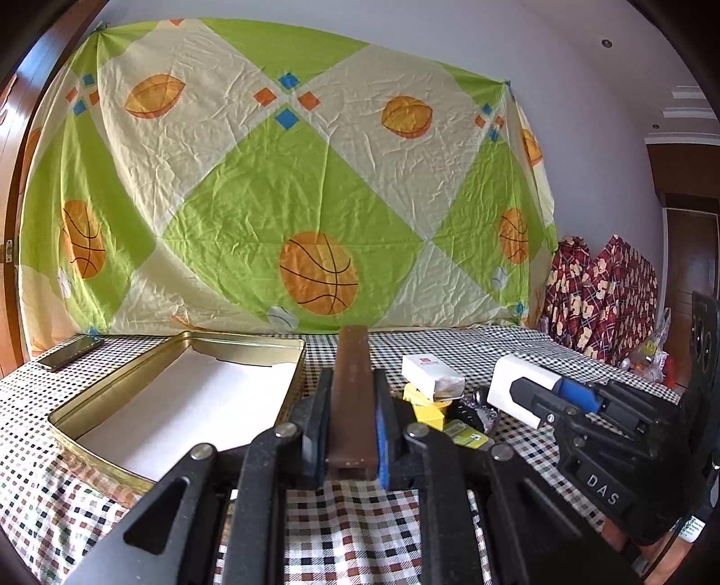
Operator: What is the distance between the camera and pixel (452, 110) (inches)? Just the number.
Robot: 21.3
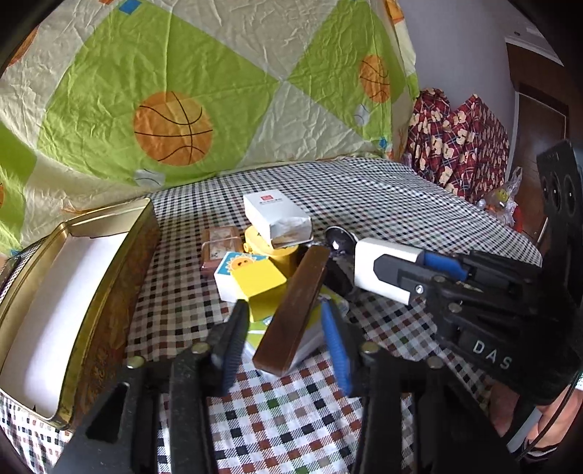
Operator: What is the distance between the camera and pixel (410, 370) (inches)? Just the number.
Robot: 2.4
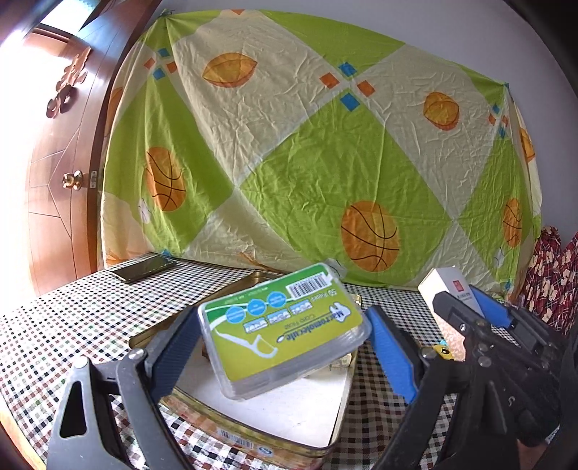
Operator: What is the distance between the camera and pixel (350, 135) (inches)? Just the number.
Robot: 16.9
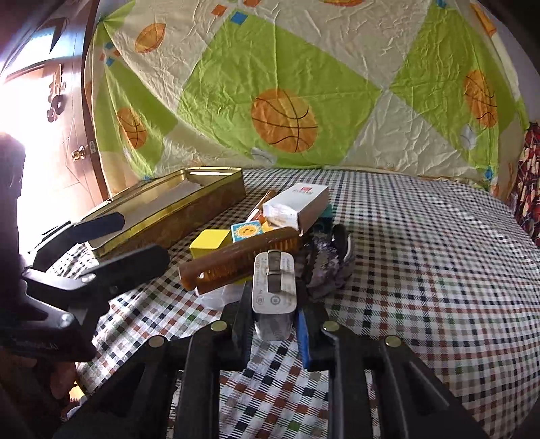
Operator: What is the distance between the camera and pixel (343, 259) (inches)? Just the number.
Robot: 6.5
